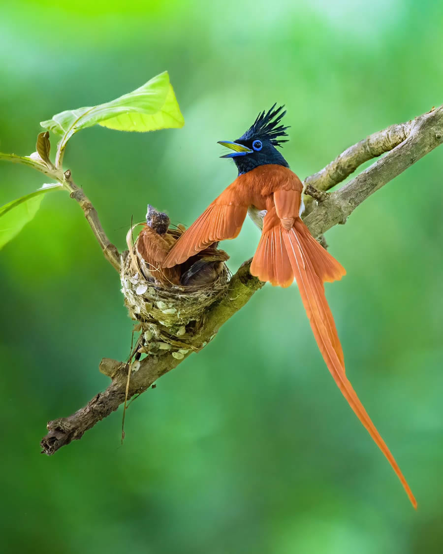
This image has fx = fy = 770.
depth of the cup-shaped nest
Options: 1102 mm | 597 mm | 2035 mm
597 mm
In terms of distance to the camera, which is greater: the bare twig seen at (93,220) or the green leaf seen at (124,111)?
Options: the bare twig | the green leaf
the bare twig
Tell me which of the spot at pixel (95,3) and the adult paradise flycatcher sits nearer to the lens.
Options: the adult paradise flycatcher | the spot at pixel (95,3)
the adult paradise flycatcher
